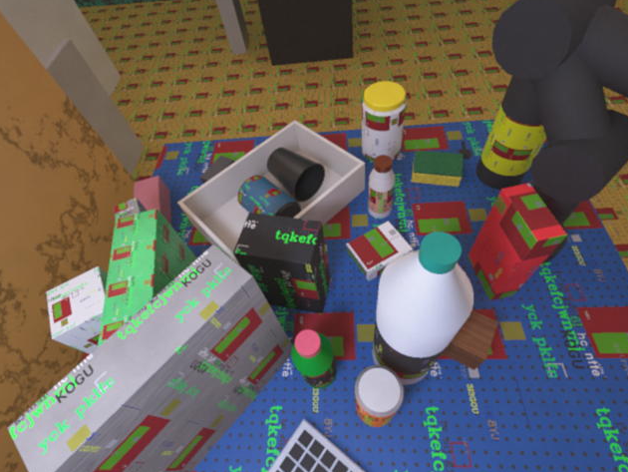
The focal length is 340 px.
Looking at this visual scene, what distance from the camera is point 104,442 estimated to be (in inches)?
11.18

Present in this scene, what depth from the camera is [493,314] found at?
540 millimetres

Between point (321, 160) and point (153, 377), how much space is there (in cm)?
56.4

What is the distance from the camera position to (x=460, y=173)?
0.662 meters

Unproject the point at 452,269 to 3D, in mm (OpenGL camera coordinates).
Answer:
(109, -27, -271)

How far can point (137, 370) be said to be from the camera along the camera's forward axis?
29.0 centimetres

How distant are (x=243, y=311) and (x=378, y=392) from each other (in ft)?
0.565

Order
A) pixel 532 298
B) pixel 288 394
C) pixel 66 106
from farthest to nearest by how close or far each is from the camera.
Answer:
pixel 66 106 → pixel 532 298 → pixel 288 394

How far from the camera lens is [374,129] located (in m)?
0.672

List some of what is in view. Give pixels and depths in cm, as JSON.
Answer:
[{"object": "jar", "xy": [383, 120], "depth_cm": 64.8}, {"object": "can", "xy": [378, 395], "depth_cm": 37.5}, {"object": "sponge", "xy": [438, 168], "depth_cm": 67.5}, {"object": "bottle", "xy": [381, 187], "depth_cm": 59.2}]

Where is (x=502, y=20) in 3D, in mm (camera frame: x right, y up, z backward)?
(208, 237, -377)

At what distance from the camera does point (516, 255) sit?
17.76 inches

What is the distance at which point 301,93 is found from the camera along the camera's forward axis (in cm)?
223.1

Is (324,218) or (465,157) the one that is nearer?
(324,218)

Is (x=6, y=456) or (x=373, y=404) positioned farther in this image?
(x=6, y=456)

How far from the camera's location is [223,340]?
35.0 cm

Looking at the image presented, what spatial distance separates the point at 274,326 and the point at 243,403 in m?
0.145

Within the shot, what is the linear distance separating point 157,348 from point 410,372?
0.299 m
